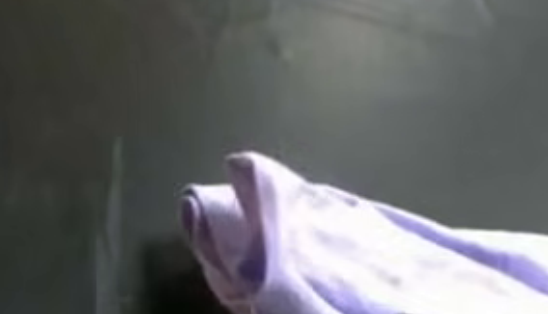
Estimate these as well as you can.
From this vantage point, how far off is the surface at (163, 203)? Use a full sentence.
The camera's distance to the surface at (163, 203) comes out to 288 millimetres.
How far from the surface at (157, 210) is the surface at (74, 297)? Use a full sentence.
The distance of the surface at (74, 297) from the surface at (157, 210) is about 55 millimetres.
At what distance from the camera does the surface at (74, 297) appear? Use a full sentence.
The camera's distance to the surface at (74, 297) comes out to 245 millimetres.
So is the surface at (157, 210) further from the camera than 200 millimetres, would you say? True or false?
True
